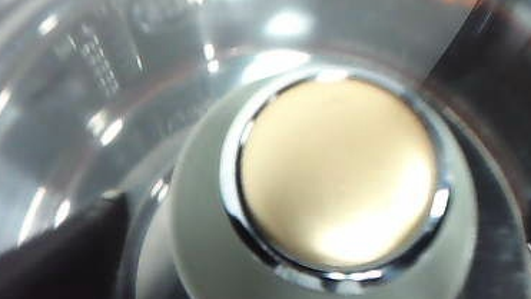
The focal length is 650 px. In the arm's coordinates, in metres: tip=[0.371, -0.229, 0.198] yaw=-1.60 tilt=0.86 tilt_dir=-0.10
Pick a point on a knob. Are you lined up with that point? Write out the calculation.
Knob: pixel (337, 172)
Where the gripper would land if lowered straight down: (332, 210)
Gap right in the image: about 0.000 m
Gap up in the image: about 0.005 m
Image right, in the arm's axes = (cos(yaw), sin(yaw)) = (cos(-1.60), sin(-1.60)) = (-0.029, -1.000)
Image up, in the arm's axes = (-sin(yaw), cos(yaw)) = (1.000, -0.029)
Move = gap right * image right + gap up * image up = 0.000 * (-0.029, -1.000) + 0.005 * (1.000, -0.029) = (0.005, 0.000) m
Target = tip + move = (0.371, -0.229) + (0.005, 0.000) = (0.376, -0.229) m
Length of the move = sqrt(0.005^2 + 0.000^2) = 0.005 m
Lined up (within 0.02 m)? 0.005 < 0.02, so yes
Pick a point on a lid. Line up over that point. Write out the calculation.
Lid: pixel (152, 9)
Where the gripper would land if lowered straight down: (332, 210)
Gap right in the image: about -0.055 m
Gap up in the image: about 0.082 m
Image right, in the arm's axes = (cos(yaw), sin(yaw)) = (cos(-1.60), sin(-1.60)) = (-0.029, -1.000)
Image up, in the arm's axes = (-sin(yaw), cos(yaw)) = (1.000, -0.029)
Move = gap right * image right + gap up * image up = -0.055 * (-0.029, -1.000) + 0.082 * (1.000, -0.029) = (0.084, 0.053) m
Target = tip + move = (0.371, -0.229) + (0.084, 0.053) = (0.455, -0.176) m
Length of the move = sqrt(0.084^2 + 0.053^2) = 0.099 m
Lined up already (within 0.02 m)? 0.099 >= 0.02, so no
